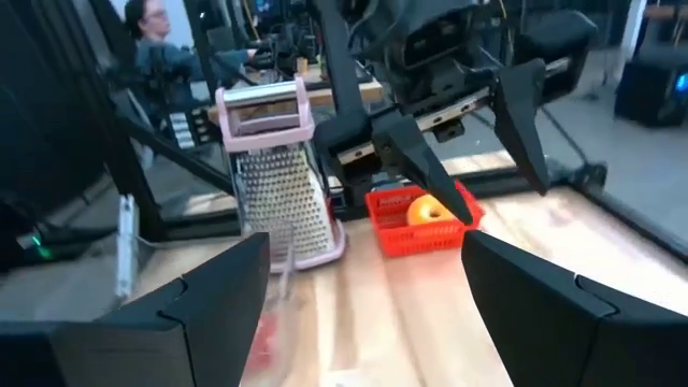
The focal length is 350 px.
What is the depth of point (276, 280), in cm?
48.9
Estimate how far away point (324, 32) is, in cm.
51.7
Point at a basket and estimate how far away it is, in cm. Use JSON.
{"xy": [404, 240], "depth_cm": 49.9}
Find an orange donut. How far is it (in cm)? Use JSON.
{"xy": [426, 211], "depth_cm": 53.4}
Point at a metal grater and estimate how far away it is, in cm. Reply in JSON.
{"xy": [281, 186], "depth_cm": 46.7}
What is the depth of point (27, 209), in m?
0.594
